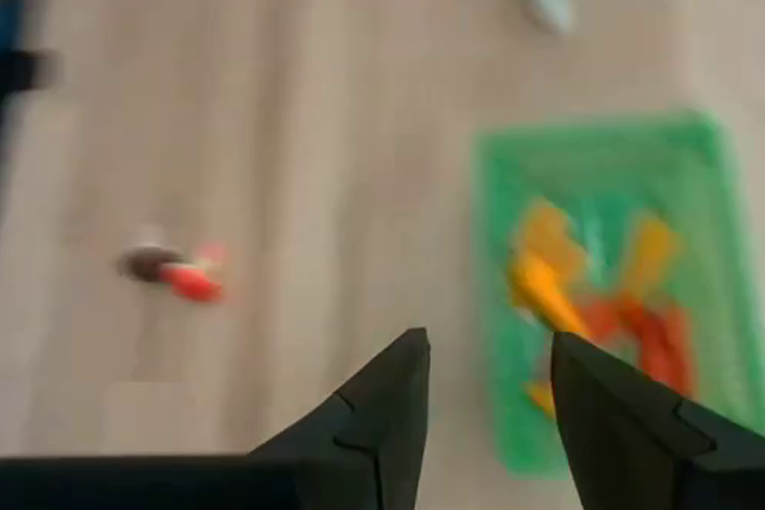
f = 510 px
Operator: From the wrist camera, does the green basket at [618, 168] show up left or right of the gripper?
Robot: The green basket at [618, 168]? right.
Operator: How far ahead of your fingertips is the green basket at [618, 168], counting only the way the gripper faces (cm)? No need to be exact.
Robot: About 16 cm along the axis.
